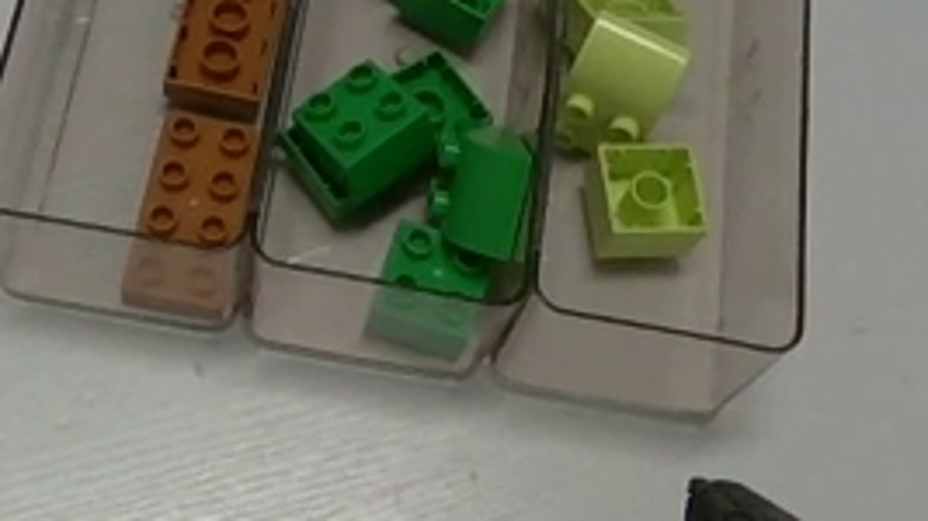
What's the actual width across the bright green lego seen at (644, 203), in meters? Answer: 0.037
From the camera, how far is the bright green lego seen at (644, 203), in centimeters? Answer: 43.4
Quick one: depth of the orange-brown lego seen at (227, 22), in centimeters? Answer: 45.9
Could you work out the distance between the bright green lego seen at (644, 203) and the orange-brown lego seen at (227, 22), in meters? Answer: 0.151
